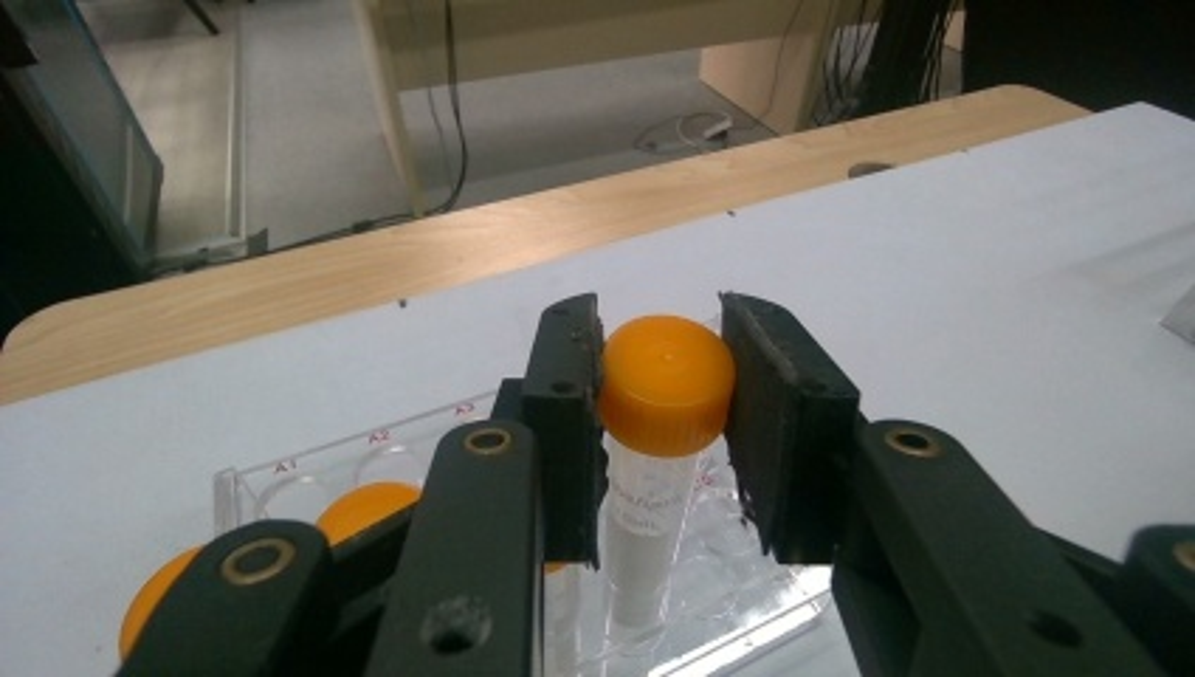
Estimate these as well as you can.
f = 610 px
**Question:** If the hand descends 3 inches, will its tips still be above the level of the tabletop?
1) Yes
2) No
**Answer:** 1) Yes

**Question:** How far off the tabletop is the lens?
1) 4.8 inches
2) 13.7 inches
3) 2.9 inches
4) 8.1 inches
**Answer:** 4) 8.1 inches

